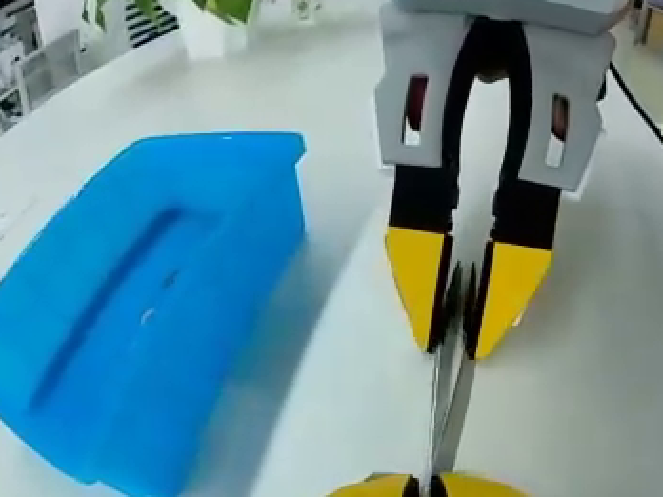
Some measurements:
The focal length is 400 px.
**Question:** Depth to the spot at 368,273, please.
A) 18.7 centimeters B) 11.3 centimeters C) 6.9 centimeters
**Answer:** A

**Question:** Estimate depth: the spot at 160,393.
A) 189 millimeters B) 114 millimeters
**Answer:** B

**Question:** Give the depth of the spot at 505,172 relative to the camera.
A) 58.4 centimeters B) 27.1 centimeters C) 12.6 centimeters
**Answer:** C

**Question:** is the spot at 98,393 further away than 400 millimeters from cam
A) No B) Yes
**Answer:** A

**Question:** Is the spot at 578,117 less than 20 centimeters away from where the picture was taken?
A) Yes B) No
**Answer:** A

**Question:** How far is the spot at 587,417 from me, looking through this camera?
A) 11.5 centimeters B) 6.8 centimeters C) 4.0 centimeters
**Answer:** A

